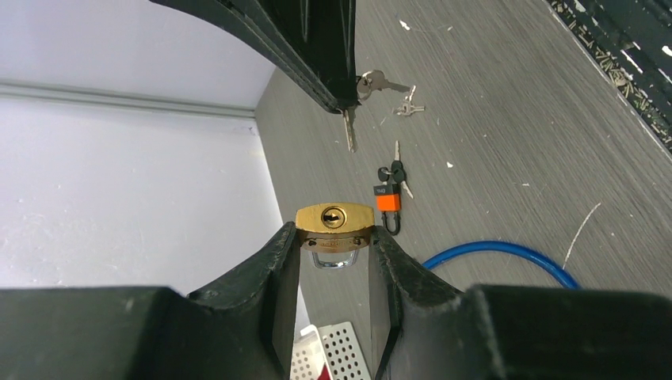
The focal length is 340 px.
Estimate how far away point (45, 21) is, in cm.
65.5
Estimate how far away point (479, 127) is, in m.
0.431
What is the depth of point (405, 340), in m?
0.071
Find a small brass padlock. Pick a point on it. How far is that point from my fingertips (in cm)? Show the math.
Where the fingertips would meet: pixel (330, 233), depth: about 14.9 cm
Small brass padlock: pixel (334, 225), depth: about 12.8 cm
Ahead = object depth - fingertip depth = 12.8 - 14.9 = -2.1 cm
Right of the fingertips: about 0.2 cm
Down from the fingertips: about -0.5 cm
Distance = sqrt(ahead^2 + right^2 + down^2) = sqrt((-2.1)^2 + 0.2^2 + (-0.5)^2) = 2.2 cm
